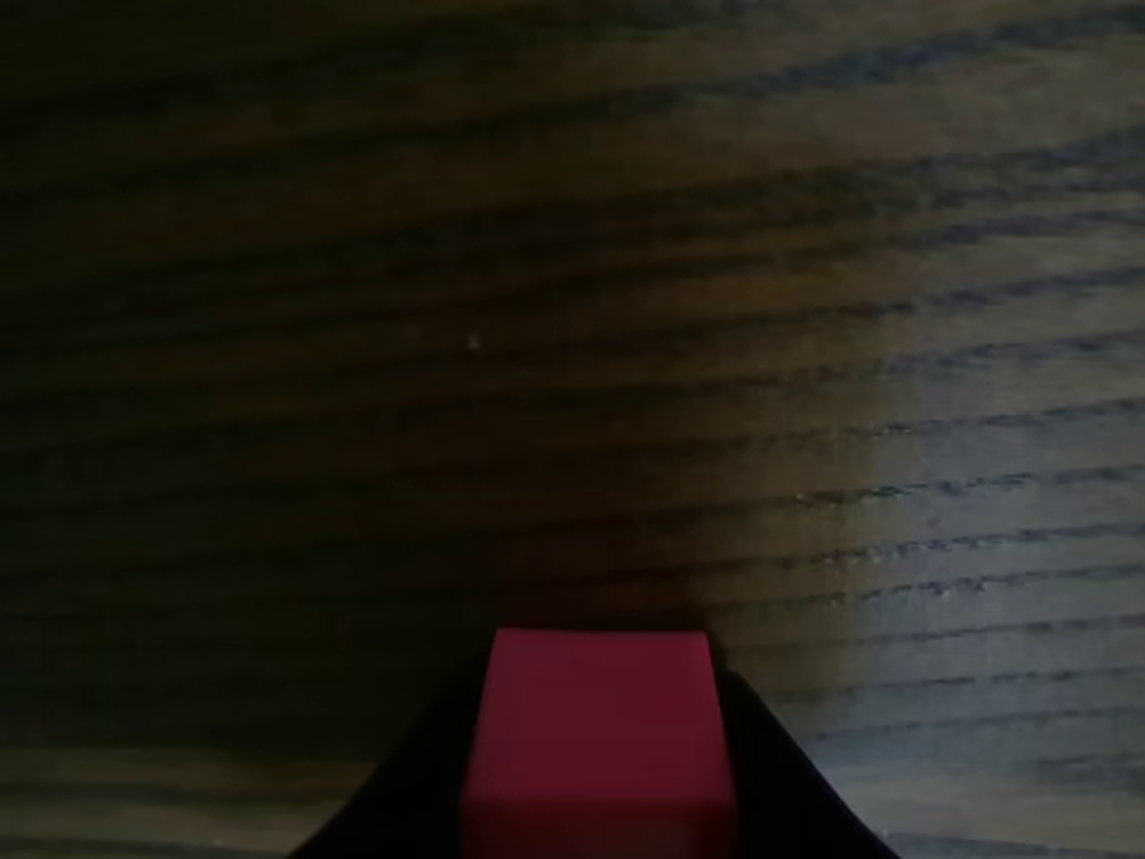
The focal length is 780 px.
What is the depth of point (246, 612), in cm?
9.3
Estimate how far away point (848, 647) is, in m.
0.096
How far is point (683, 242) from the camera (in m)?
0.080
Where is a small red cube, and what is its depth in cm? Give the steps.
Location: (597, 764)
Opposite edges: (473, 744), (723, 744)
Span in pixels = 723 - 473 = 250 px
Real span ≈ 2.5 cm
Distance from the camera = focal length · real span / span in pixels = 780 · 2.5 / 250 = 7.8 cm
